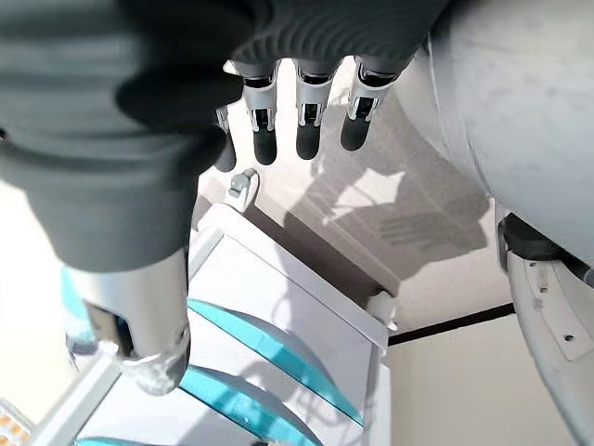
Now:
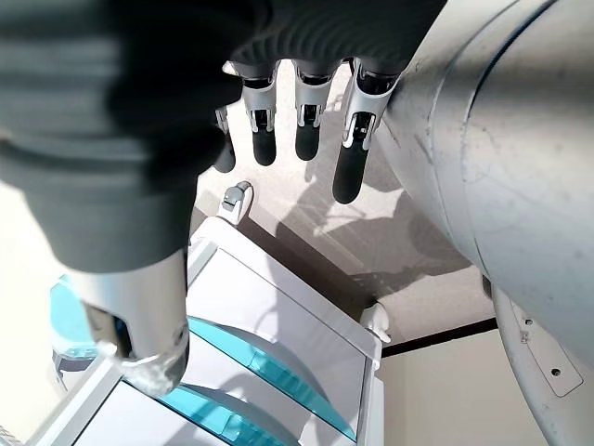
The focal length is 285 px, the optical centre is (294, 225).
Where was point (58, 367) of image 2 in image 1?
[70, 350]
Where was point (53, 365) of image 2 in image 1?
[65, 349]
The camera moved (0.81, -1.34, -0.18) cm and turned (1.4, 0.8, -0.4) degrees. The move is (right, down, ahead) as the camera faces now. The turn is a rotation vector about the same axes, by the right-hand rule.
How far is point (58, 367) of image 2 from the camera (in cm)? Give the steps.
Match in image 1: (70, 350)
Lens distortion: small
Corrected for the turn = (70, 350) rotated by (-1.4, -0.8, 0.4) degrees = (60, 358)
Disparity in y = 358 − 367 = -9 px, too small to triangulate
Depth ≈ 52.5 cm
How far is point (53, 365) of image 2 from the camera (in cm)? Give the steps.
Match in image 1: (65, 349)
Lens distortion: small
Corrected for the turn = (65, 349) rotated by (-1.4, -0.8, 0.4) degrees = (55, 357)
Disparity in y = 357 − 365 = -8 px, too small to triangulate
Depth ≈ 53.1 cm
